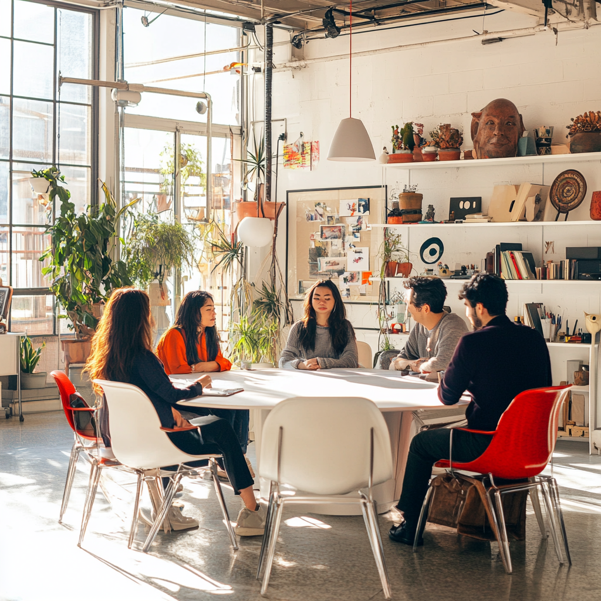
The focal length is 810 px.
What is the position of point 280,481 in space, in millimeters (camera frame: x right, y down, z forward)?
(-80, 718, 3205)

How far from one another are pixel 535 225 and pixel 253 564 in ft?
12.3

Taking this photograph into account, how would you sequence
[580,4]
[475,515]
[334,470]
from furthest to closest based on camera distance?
[580,4], [475,515], [334,470]

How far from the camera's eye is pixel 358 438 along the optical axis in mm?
3086

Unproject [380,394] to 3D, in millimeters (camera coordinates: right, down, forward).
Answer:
(372, 438, 3783)

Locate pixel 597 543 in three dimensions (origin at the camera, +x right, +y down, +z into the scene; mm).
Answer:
(1415, 1158, 3848)

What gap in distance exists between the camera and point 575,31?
244 inches

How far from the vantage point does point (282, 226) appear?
8008 millimetres

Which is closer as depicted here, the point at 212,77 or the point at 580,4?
the point at 580,4

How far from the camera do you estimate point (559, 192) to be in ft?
20.5

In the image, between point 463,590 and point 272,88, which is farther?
point 272,88

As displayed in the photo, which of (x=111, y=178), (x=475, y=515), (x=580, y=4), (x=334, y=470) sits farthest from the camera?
(x=111, y=178)

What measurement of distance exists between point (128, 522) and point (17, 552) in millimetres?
622

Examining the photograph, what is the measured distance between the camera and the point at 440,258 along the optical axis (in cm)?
695

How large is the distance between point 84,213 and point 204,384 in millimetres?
3673

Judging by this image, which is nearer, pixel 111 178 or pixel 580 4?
pixel 580 4

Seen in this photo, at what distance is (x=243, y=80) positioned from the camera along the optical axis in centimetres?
828

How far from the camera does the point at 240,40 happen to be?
8219 mm

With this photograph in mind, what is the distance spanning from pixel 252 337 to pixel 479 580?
4422 mm

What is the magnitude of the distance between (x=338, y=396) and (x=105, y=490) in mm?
1861

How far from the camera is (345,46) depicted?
7.49 metres

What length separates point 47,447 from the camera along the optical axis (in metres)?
5.80

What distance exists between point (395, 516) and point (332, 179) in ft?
13.4
